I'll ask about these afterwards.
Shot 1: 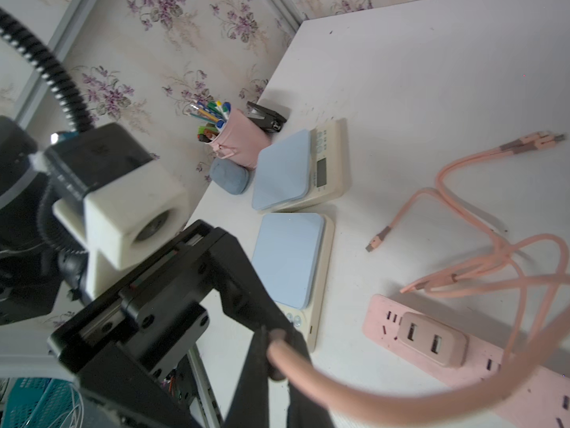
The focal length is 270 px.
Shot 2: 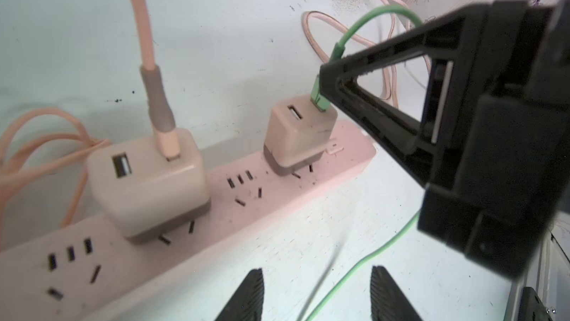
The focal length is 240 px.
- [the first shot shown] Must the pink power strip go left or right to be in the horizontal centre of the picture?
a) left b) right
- a)
